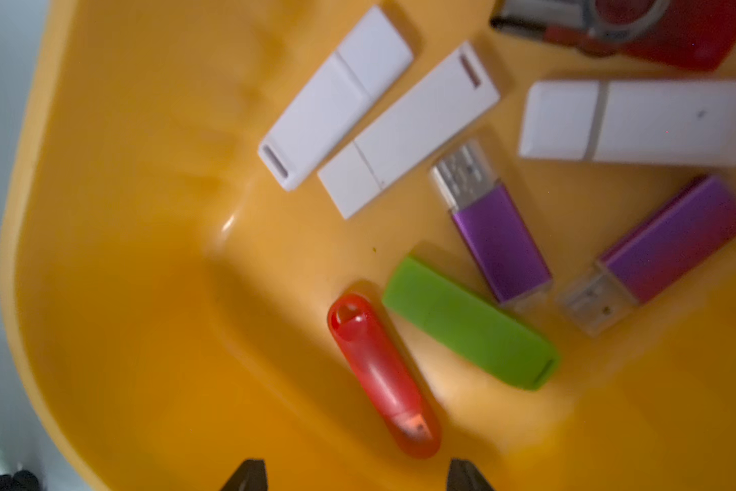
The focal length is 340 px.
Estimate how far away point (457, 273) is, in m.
0.114
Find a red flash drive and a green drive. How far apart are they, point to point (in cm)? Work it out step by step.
Red flash drive: pixel (381, 372), depth: about 12.5 cm
Green drive: pixel (472, 325), depth: about 11.2 cm
Offset in the image plane: about 3.3 cm
Depth offset = 12.5 - 11.2 = 1.3 cm
Total distance = sqrt(offset in the image plane^2 + depth offset^2) = sqrt(3.3^2 + 1.3^2) = 3.5 cm
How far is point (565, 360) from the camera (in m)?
0.112
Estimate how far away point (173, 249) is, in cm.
12.3
